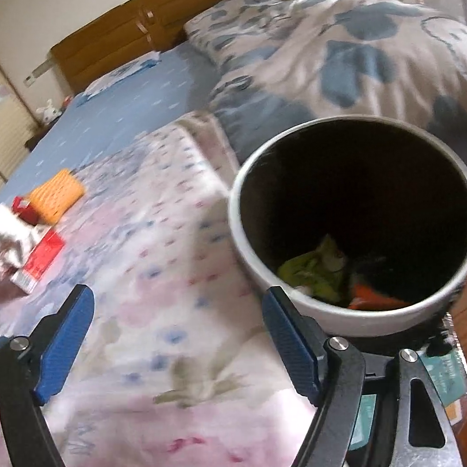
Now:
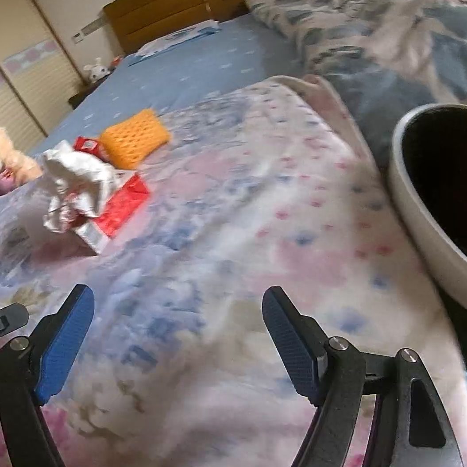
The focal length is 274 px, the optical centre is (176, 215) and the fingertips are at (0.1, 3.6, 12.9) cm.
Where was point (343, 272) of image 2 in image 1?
[175, 297]
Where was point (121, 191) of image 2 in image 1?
[41, 244]
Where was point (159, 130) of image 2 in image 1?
[74, 187]
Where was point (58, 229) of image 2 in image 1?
out of view
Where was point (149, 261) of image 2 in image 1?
[58, 296]
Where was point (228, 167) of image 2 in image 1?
[118, 215]
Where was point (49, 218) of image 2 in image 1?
out of view
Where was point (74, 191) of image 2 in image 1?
[5, 248]
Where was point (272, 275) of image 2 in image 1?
[129, 302]
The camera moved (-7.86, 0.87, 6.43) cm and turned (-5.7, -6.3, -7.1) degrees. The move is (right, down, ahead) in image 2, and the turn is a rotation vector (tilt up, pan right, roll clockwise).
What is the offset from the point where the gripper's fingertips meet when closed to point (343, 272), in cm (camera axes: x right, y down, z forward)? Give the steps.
In image 1: (175, 297)
Lens distortion: too large to triangulate
Depth ≈ 12.9 cm
Right of the camera ≈ 9.3 cm
Down from the camera ≈ 3.1 cm
From the fingertips = (right, down, depth) - fingertips = (9.3, 3.1, 12.9) - (0.1, 3.6, 12.9) = (9.2, -0.5, 0.0) cm
Would the fingertips close on that exact spot? no
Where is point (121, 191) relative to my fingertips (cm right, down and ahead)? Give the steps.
In image 1: (41, 244)
Lens distortion: too large to triangulate
Depth ≈ 25.2 cm
Right of the camera = (x - centre x) × depth / focal length = (121 - 176) × 25.2 / 274 = -5.1 cm
Down from the camera = (y - centre y) × depth / focal length = (191 - 215) × 25.2 / 274 = -2.2 cm
From the fingertips = (right, down, depth) - fingertips = (-5.1, -2.2, 25.2) - (0.1, 3.6, 12.9) = (-5.2, -5.8, 12.3) cm
Would the fingertips close on that exact spot? no
